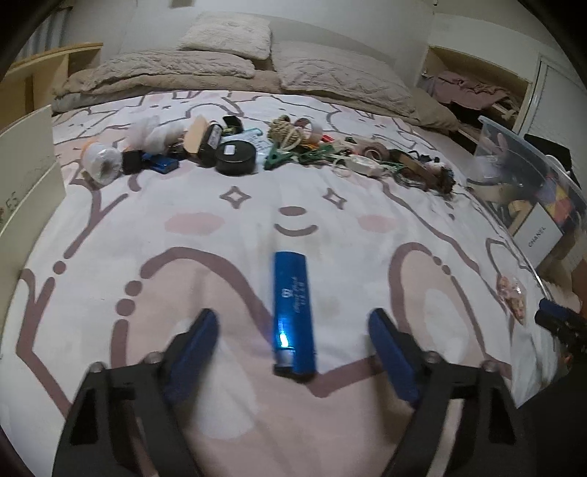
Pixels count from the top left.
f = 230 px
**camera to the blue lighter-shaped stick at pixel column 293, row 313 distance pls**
approximately 12.0 cm

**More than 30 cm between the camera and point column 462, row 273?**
no

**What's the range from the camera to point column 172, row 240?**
approximately 14.8 cm

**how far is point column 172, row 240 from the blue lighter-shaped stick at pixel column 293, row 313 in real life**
approximately 10.1 cm

